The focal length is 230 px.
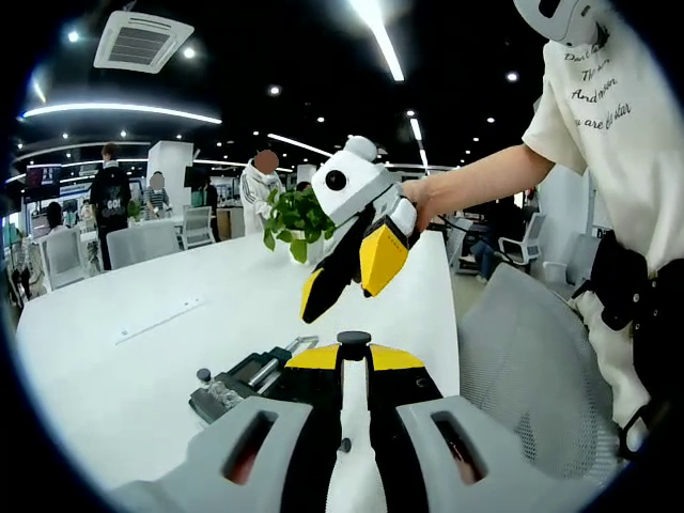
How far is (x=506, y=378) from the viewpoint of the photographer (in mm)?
208

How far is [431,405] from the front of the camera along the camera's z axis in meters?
0.054

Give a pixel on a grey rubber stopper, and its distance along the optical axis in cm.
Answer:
[354,340], 11.5 cm

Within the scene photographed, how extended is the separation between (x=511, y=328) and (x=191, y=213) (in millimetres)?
3144

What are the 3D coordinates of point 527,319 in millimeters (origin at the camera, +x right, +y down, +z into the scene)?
(256, 103, 239)

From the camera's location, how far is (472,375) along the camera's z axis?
272 millimetres

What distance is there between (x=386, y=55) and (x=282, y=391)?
299.7 centimetres

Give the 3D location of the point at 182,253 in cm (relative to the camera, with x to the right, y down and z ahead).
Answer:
(-81.4, 3.0, 87.7)

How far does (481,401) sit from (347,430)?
18.1 cm

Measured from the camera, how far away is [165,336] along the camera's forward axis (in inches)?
12.23

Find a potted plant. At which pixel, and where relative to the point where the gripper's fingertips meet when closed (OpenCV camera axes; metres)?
(297, 218), offset (-0.183, -0.159, 0.643)

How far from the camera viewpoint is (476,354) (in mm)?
304

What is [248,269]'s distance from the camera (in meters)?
0.743

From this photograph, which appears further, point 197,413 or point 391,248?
point 197,413

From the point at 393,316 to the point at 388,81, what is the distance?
3494 mm

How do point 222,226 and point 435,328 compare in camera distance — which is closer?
point 435,328

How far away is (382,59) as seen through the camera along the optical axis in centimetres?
215.3

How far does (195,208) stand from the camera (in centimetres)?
238.6

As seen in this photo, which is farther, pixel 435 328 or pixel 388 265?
pixel 435 328
